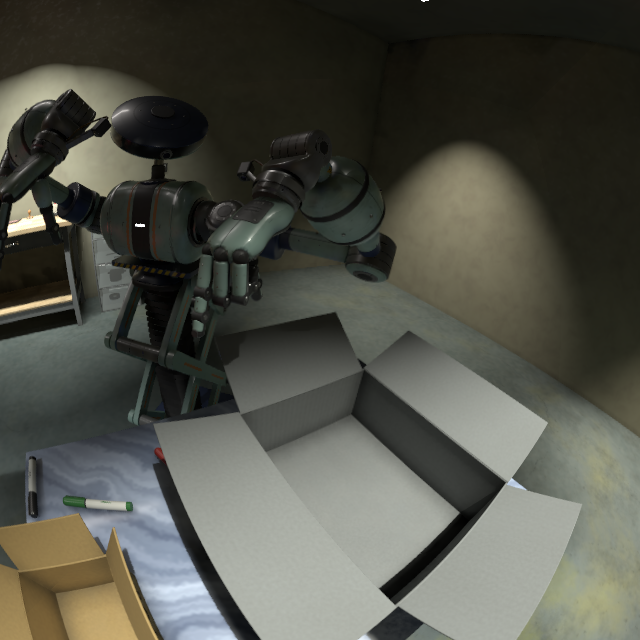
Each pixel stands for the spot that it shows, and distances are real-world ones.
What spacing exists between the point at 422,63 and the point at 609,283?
3150 mm

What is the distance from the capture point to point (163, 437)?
35.4cm

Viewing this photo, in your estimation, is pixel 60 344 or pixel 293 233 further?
pixel 60 344

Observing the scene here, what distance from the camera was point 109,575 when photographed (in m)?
0.244

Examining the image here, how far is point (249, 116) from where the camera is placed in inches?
100.59

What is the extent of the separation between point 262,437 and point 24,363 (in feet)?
7.289

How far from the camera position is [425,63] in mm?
2604

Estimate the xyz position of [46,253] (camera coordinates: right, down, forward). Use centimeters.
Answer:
(-248.4, -60.4, 195.9)

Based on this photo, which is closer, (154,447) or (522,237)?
(154,447)

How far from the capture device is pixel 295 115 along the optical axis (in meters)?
2.819

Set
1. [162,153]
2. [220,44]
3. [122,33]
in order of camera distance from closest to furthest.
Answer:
[162,153] → [122,33] → [220,44]

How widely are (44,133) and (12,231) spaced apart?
210.4 centimetres

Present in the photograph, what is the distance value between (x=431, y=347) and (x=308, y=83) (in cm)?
339.3

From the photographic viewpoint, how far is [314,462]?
1.789 ft

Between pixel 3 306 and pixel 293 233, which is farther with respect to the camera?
pixel 3 306

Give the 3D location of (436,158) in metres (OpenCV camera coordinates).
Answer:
(1.299, -1.800, 2.928)

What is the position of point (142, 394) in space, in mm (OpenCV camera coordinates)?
(-621, 261, 929)

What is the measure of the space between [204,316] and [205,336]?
73.3 cm

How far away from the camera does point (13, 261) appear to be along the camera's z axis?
1.751 meters

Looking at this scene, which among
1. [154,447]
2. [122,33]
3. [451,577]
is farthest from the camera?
[122,33]

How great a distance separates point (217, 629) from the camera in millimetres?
245

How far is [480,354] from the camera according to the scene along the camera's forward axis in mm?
2555

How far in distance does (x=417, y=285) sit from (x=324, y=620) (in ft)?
11.821
